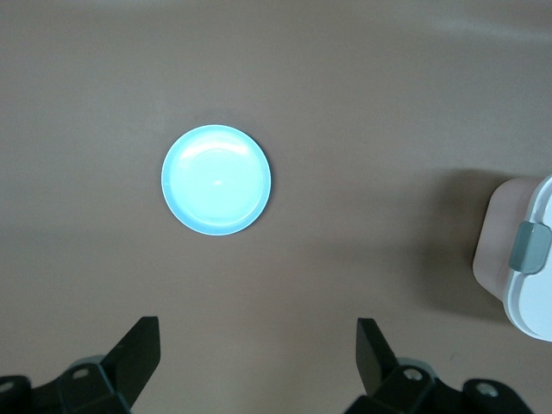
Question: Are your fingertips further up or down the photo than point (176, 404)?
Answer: up

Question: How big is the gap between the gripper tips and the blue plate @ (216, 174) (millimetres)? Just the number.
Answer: 435

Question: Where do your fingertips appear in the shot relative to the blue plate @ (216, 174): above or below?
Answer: below

